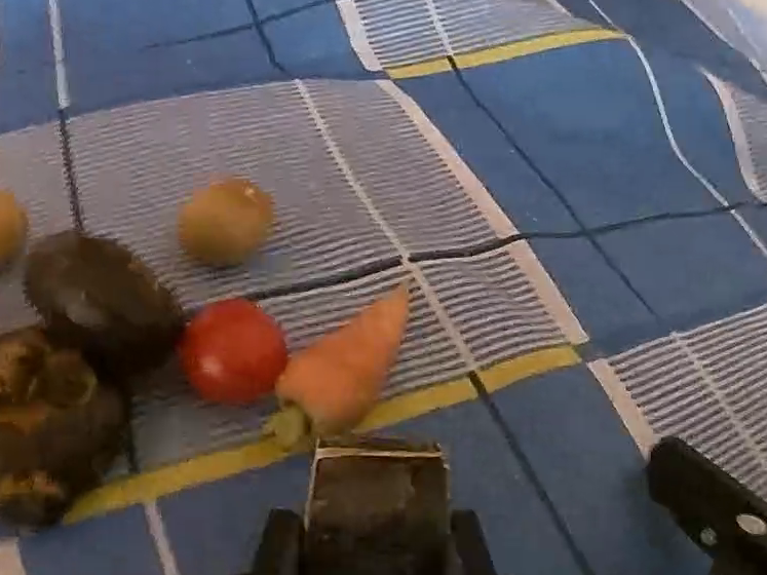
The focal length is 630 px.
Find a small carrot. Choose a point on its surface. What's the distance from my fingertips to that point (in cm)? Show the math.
Where the fingertips would meet: pixel (367, 526), depth ≈ 13.1 cm
Small carrot: pixel (331, 381), depth ≈ 14.5 cm
Ahead = object depth − fingertip depth = 14.5 − 13.1 = 1.4 cm
Right of the fingertips ≈ -0.8 cm
Down from the fingertips ≈ -3.0 cm
Total distance = √(ahead² + right² + down²) = √(1.4² + (-0.8)² + (-3.0)²) = 3.4 cm
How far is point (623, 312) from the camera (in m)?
0.201
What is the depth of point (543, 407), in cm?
17.3
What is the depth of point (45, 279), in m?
0.132
